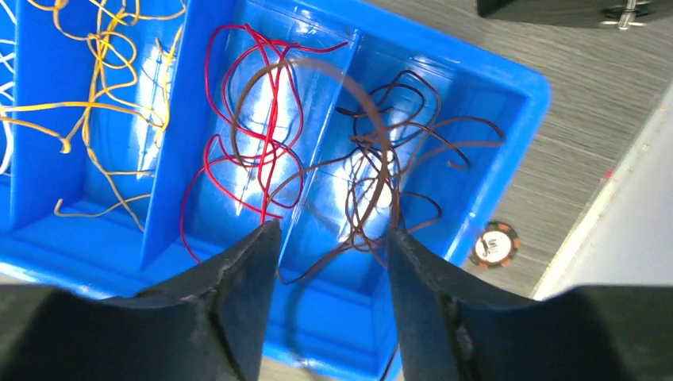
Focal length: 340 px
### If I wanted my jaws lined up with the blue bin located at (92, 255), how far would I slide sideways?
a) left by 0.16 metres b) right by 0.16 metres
a) left by 0.16 metres

